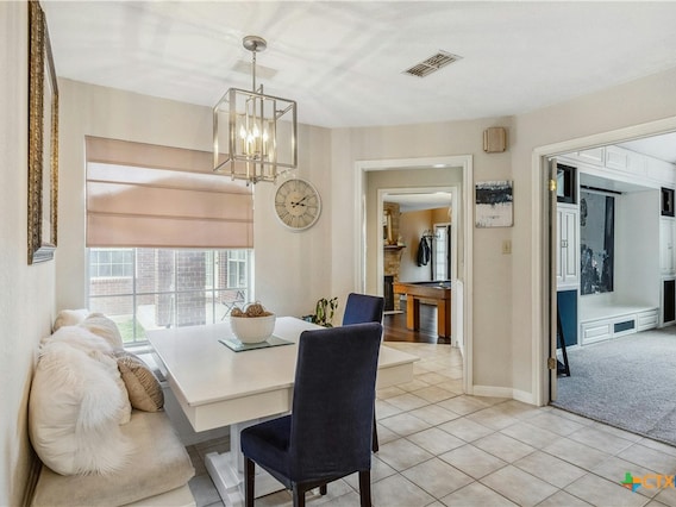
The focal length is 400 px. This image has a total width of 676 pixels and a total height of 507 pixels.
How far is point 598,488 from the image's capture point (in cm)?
226

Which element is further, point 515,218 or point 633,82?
point 515,218

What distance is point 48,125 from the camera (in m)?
1.97

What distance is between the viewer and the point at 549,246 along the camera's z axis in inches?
138

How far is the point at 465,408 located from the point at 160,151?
330 cm

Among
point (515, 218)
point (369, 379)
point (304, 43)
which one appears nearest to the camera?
point (369, 379)

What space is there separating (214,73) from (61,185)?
134 centimetres

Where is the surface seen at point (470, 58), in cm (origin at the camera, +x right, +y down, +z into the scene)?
(85, -125, 258)

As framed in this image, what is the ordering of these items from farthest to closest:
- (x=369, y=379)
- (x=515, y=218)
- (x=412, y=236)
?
(x=412, y=236)
(x=515, y=218)
(x=369, y=379)

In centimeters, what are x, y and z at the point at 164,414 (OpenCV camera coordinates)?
(-84, 78, 195)

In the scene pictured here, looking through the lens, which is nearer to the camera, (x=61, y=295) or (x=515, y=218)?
(x=61, y=295)

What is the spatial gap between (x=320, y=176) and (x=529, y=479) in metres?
2.97

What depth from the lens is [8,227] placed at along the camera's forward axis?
1.15 m

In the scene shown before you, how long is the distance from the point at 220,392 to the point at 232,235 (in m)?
2.08

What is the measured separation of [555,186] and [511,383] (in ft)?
5.94

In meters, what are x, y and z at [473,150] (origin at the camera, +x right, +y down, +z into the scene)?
(1.26, -0.96, 3.74)

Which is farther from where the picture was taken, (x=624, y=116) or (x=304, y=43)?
(x=624, y=116)

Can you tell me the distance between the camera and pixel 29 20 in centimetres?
152

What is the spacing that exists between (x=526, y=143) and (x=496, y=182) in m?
0.41

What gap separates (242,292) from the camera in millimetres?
3702

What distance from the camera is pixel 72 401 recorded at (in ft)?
4.59

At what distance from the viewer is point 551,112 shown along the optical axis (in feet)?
10.9

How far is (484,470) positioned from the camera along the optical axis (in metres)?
2.46
